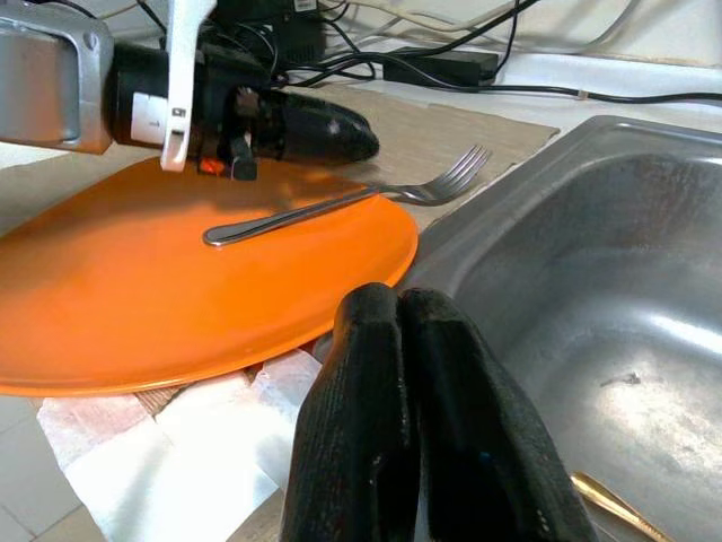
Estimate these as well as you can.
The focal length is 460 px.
<question>what depth is the point at (x=65, y=421) at
Use millimetres.</question>
<answer>approximately 175 mm</answer>
<question>how far apart the point at (x=397, y=256) and the point at (x=65, y=421)
Use millimetres.</question>
<answer>approximately 161 mm</answer>
<question>Relative to the camera, is the point at (x=397, y=256) farther off than the point at (x=260, y=501)? Answer yes or no.</question>
<answer>yes</answer>
<question>Estimate how far the point at (x=202, y=482) lies from the point at (x=516, y=396) in the physical scene. Use millimetres.</question>
<answer>approximately 129 mm</answer>
<question>Please tell me the depth of the point at (x=443, y=32) as seen from the camera. Use millimetres.</question>
<answer>approximately 570 mm</answer>
<question>is the point at (x=516, y=396) further away than 40 mm from cam
Answer yes or no.</question>
<answer>yes</answer>
